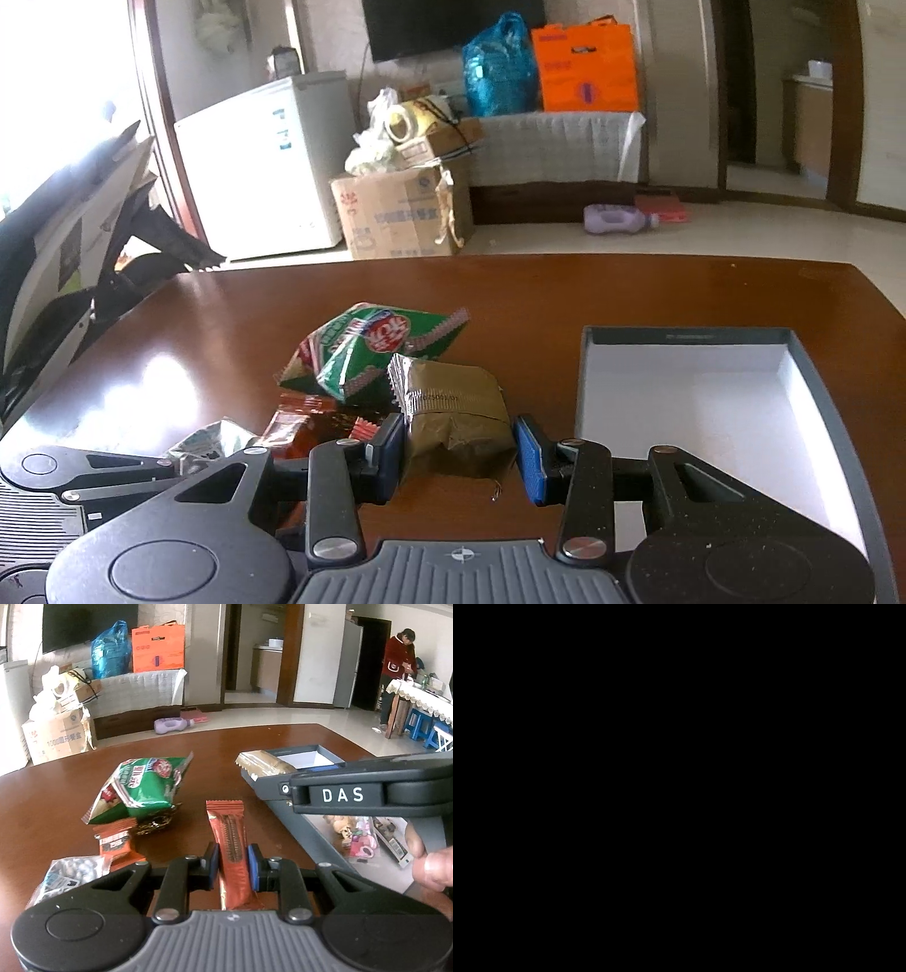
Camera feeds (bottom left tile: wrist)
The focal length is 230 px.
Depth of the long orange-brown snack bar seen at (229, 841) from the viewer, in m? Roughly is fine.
0.14m.
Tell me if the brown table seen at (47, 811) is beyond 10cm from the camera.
Yes.
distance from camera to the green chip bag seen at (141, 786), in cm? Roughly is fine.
24cm.
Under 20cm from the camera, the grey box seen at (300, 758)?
No.
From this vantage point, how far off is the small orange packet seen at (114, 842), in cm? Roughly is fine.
22cm.
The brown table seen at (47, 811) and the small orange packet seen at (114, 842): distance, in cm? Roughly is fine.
18cm.
